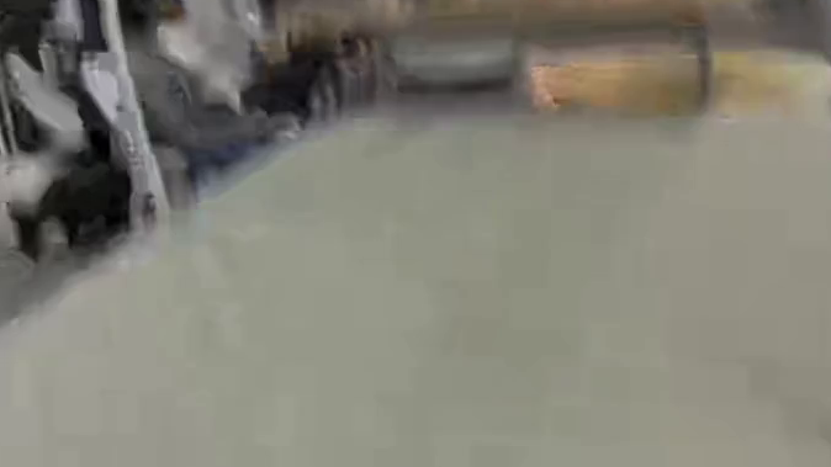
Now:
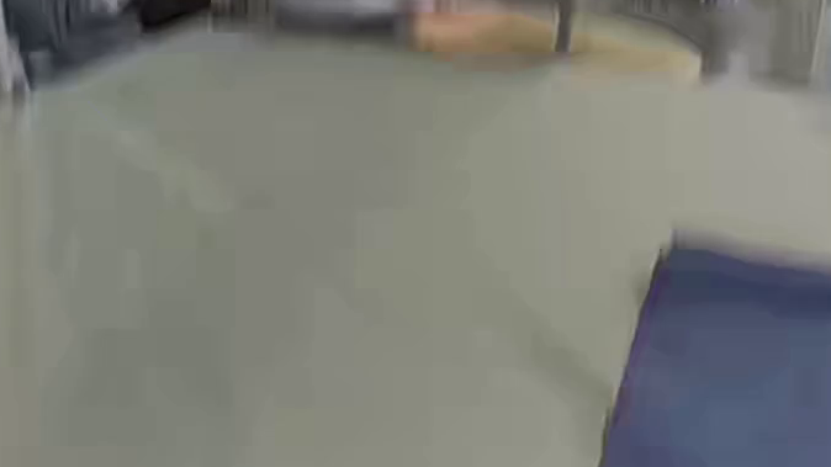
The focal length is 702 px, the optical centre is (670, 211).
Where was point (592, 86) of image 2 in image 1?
[742, 129]
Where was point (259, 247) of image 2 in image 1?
[480, 355]
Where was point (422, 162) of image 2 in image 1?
[616, 238]
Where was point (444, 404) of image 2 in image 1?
out of view
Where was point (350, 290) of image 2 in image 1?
[591, 391]
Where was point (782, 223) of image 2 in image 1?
out of view
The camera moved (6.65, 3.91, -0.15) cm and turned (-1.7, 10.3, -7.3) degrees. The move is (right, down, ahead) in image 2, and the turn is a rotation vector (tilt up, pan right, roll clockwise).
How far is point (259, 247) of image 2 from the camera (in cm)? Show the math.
Same point in image 1: (480, 355)
Lens distortion: too large to triangulate
Estimated depth ~ 45.2 cm
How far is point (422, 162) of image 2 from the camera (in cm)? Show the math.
Same point in image 1: (616, 238)
Lens distortion: too large to triangulate
Estimated depth ~ 63.9 cm
